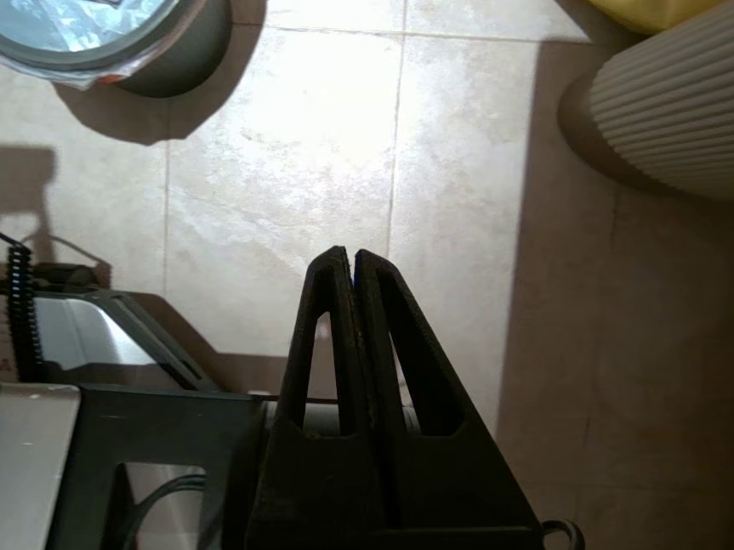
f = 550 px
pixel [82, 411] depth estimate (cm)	32
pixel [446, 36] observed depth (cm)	71
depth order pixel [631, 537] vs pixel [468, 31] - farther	pixel [631, 537]
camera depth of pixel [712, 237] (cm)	77
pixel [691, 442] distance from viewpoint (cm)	81
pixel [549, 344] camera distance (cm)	79
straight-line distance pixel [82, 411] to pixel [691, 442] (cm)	82
